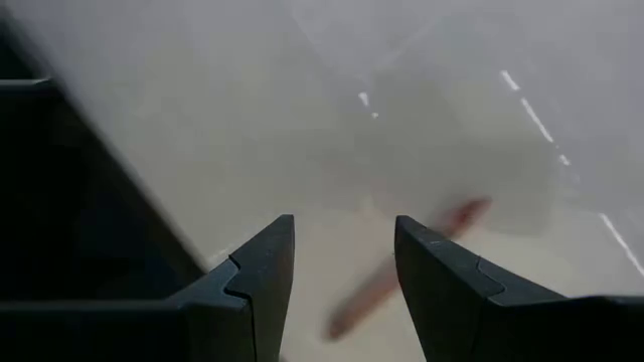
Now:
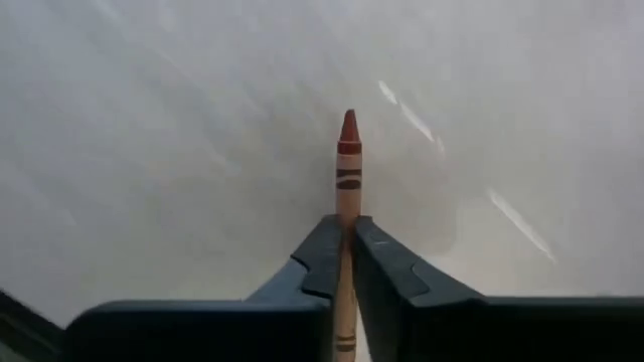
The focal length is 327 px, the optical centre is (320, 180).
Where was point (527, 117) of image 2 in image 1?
[590, 149]
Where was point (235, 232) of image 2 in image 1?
[290, 187]
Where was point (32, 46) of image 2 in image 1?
[179, 15]
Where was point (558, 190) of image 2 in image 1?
[606, 231]
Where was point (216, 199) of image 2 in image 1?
[282, 157]
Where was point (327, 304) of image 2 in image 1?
on the gripper
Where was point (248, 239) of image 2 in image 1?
[298, 196]
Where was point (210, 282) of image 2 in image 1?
[264, 220]
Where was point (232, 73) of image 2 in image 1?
[315, 58]
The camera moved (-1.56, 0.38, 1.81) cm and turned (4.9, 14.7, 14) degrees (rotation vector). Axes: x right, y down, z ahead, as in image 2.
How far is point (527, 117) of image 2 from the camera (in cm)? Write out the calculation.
Match in image 1: (590, 149)
Lens distortion: small
Corrected for the turn = (590, 149) rotated by (-4.9, -14.7, -14) degrees = (461, 134)
Disparity in x = 461 - 527 = -66 px
Pixels from centre = 461 - 320 = 141 px
Depth = (focal length * move right - pixels from centre * move ahead) / disparity = (327 * (-1.56) - 141 * 1.81) / (-66) = (-510.12 - 255.21) / (-66) = -765.33 / (-66) = 11.6 cm
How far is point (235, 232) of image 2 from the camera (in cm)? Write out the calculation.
Match in image 1: (290, 187)
Lens distortion: small
Corrected for the turn = (290, 187) rotated by (-4.9, -14.7, -14) degrees = (208, 234)
Disparity in x = 208 - 235 = -27 px
Pixels from centre = 208 - 320 = -112 px
Depth = (focal length * move right - pixels from centre * move ahead) / disparity = (327 * (-1.56) - (-112) * 1.81) / (-27) = (-510.12 - (-202.72)) / (-27) = -307.4 / (-27) = 11.4 cm
